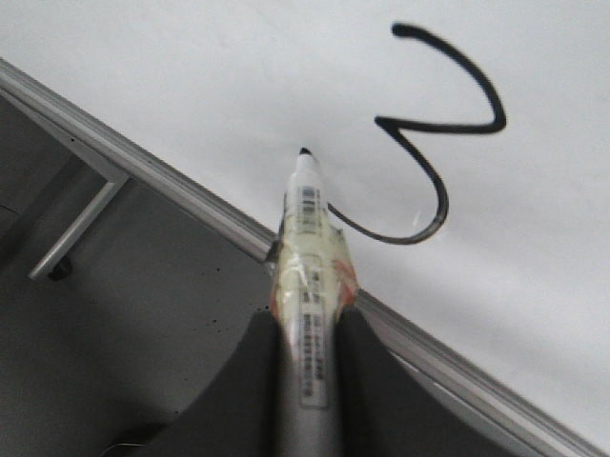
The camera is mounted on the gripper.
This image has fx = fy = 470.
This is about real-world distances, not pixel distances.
How far is the point at 498,318 located from the point at 274,29?
13.0 cm
The point at 146,51 is it farther from camera than the point at 549,288?
Yes
Is it the point at 498,318 or the point at 203,278 that's farther from the camera?
The point at 203,278
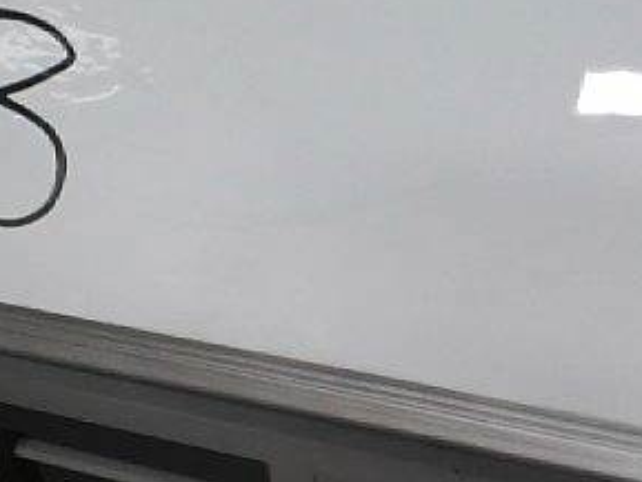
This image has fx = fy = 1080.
How far is the point at 638,138 located from the point at 472,34?
5.9 cm
Is it the point at 103,154 or the point at 36,396 that's farther from the camera?
The point at 36,396
